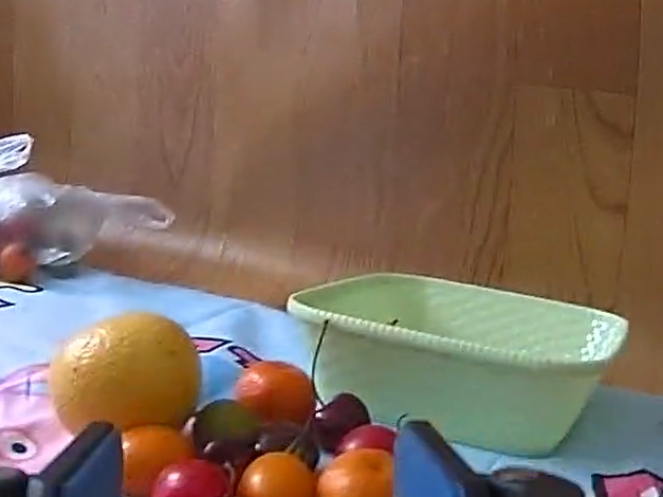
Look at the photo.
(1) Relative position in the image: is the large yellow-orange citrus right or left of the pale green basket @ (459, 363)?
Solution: Left.
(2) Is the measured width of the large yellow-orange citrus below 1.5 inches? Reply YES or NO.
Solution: NO.
